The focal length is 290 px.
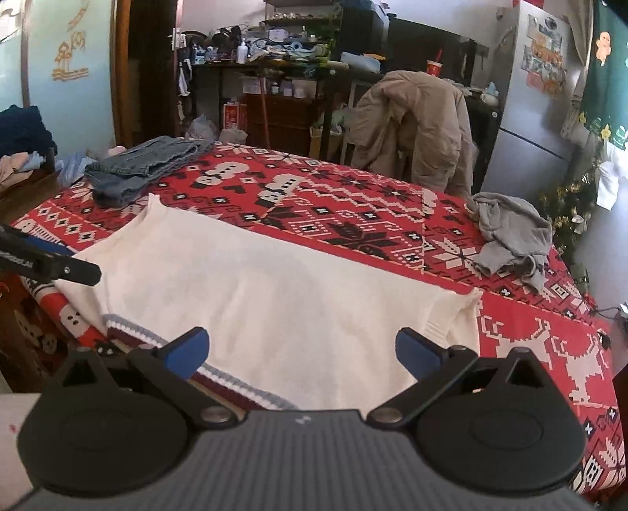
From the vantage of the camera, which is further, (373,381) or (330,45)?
(330,45)

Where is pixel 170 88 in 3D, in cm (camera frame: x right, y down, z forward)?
(-98.8, -128.1, 176.6)

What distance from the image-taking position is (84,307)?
0.23 metres

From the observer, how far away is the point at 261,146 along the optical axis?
1.90 m

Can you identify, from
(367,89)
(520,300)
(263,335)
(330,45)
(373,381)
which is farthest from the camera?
(367,89)

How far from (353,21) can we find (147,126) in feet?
6.03

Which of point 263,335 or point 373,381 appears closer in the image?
point 373,381

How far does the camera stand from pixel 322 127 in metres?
1.70

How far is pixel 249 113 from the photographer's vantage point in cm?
183.3

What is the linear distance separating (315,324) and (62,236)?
0.38 m

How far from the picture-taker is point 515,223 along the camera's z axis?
1.288 ft

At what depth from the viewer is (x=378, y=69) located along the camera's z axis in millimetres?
1318

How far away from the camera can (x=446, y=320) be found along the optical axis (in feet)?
0.81

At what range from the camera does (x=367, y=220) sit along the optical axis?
16.81 inches

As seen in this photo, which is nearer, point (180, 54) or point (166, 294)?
point (166, 294)

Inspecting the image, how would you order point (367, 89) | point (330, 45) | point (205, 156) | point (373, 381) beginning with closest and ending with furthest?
point (373, 381)
point (205, 156)
point (330, 45)
point (367, 89)

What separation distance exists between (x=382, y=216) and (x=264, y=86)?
170.0cm

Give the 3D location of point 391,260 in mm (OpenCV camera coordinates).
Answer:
(111, 2, 350)

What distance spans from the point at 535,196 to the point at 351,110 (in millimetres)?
1289

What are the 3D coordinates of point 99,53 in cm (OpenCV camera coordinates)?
(-124.5, -125.7, 111.2)

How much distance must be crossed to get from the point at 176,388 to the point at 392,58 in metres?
1.90

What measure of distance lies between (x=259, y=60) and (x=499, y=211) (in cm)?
181.7

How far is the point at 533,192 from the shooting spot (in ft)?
4.02
